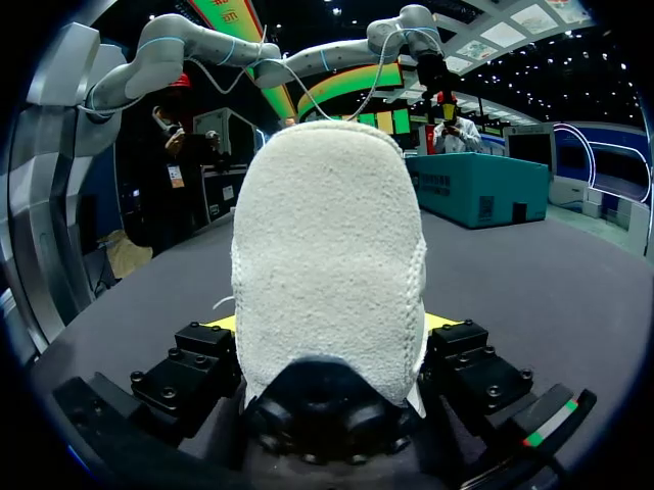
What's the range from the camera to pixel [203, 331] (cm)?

7.2 centimetres

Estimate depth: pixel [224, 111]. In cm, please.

417.7 centimetres

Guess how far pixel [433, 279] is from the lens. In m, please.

0.205 metres

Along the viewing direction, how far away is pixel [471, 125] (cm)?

156.4 centimetres

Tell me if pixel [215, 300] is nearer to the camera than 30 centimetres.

yes

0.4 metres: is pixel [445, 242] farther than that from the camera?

no

